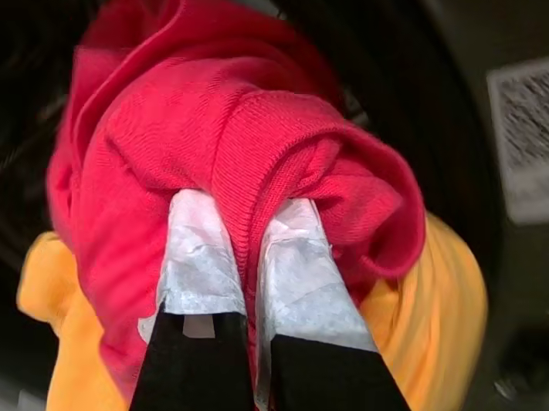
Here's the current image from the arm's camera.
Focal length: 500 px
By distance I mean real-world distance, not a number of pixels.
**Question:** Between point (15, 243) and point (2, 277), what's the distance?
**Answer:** Roughly 0.040 m.

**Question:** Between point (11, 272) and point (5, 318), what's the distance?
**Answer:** Roughly 0.046 m.

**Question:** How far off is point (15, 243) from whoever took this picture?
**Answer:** Roughly 0.451 m.

